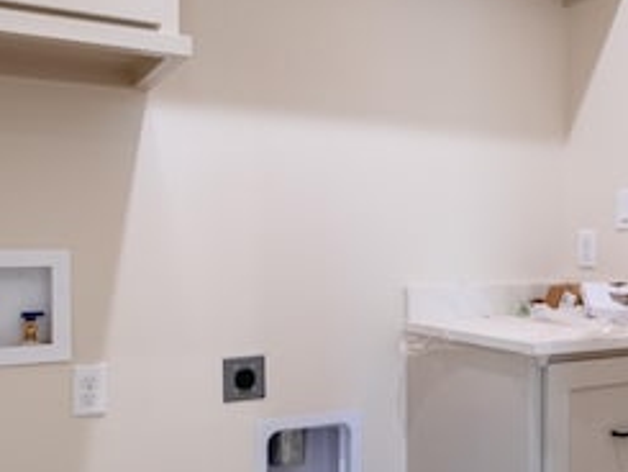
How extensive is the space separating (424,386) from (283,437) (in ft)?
1.42

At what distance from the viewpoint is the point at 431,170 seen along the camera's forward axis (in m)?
2.10

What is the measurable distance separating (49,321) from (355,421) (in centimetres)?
90

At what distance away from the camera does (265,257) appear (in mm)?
1860

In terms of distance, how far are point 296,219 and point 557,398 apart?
820 mm

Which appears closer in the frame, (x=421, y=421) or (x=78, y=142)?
(x=78, y=142)

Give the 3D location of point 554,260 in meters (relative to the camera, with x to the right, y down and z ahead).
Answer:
(0.83, 0.08, 2.31)

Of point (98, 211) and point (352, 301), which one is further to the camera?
point (352, 301)

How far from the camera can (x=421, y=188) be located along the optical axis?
6.83 feet

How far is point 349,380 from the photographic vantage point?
1.98 m

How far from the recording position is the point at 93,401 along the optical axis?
1653mm

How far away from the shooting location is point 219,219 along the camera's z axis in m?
1.80

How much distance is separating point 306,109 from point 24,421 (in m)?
1.08

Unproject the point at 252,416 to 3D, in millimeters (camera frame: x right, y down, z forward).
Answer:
(-166, 490, 1845)

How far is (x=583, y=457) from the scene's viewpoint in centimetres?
164

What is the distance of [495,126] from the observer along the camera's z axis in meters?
2.21

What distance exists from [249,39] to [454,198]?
0.81 metres

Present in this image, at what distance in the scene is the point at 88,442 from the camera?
5.43ft

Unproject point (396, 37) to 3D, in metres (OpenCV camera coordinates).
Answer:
(0.25, -0.61, 2.05)

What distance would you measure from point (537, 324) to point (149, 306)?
1.06 m

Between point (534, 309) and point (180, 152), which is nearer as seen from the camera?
point (180, 152)
